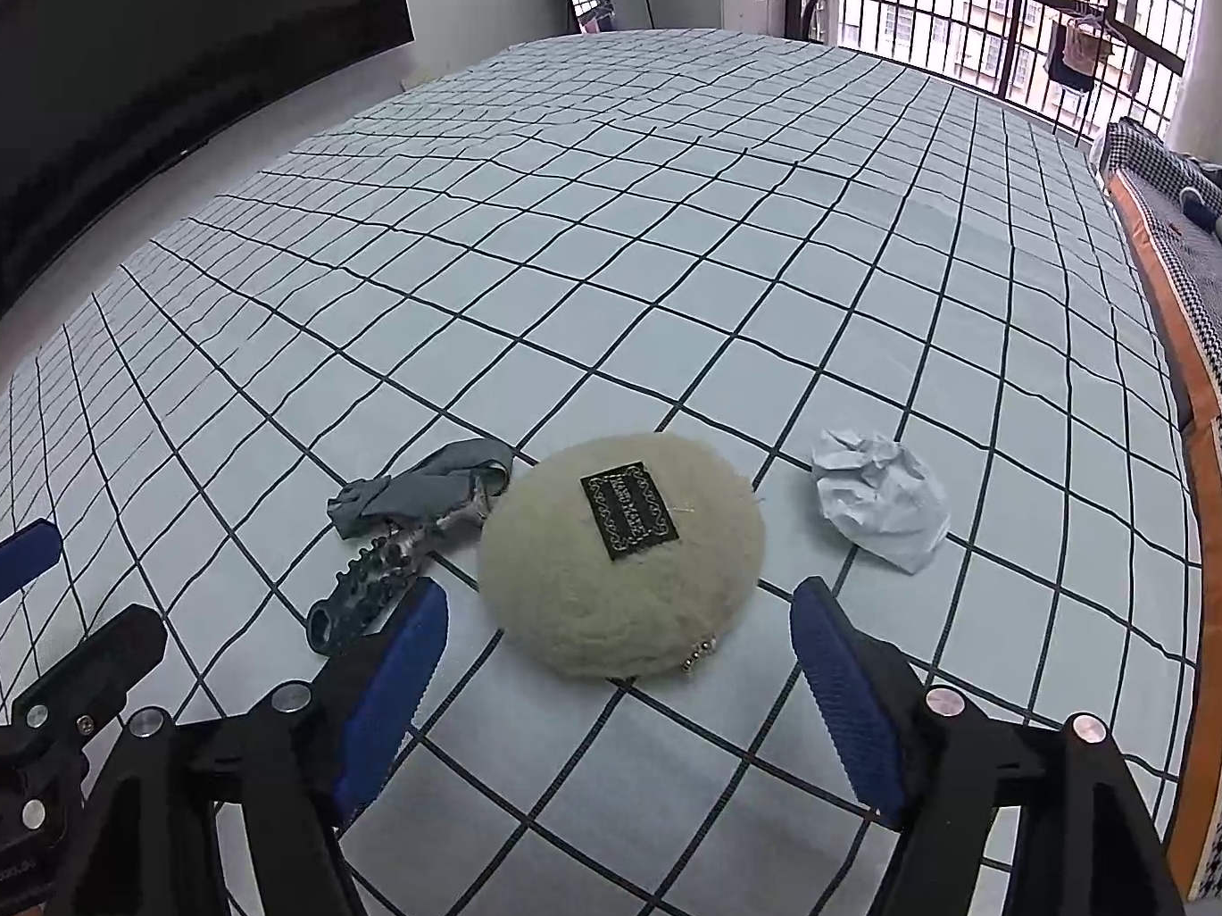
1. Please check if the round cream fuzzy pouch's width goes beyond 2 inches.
Yes
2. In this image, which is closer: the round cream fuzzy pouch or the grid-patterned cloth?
The round cream fuzzy pouch
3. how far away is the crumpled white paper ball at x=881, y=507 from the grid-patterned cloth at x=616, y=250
7.4 inches
